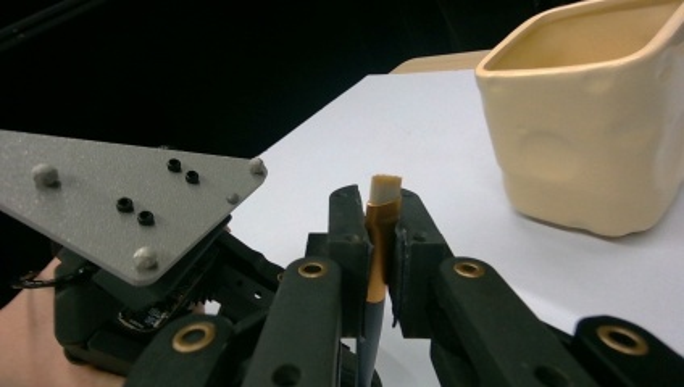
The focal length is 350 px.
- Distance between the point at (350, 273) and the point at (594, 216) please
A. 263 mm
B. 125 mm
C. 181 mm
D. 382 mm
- C
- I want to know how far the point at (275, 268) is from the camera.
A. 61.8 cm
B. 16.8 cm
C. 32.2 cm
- B
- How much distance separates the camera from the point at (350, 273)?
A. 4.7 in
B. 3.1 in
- B
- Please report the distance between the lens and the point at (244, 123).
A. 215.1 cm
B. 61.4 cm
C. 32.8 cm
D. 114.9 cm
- D
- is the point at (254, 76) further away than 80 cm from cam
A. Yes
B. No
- A
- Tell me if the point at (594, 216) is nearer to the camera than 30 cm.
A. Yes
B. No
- A
